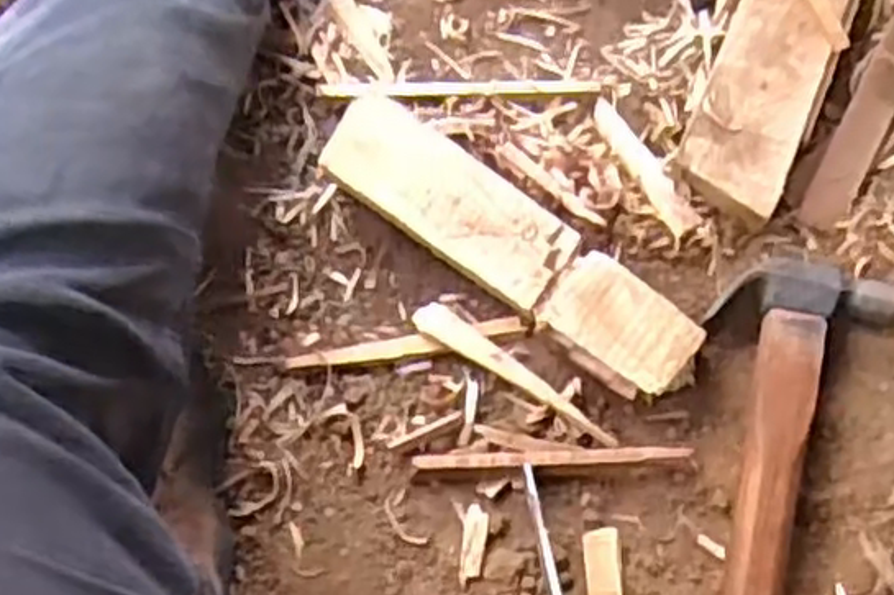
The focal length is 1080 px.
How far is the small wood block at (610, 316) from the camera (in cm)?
53.7
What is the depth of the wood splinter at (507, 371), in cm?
53.8
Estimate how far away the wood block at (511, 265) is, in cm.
55.4
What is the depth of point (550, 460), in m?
0.524
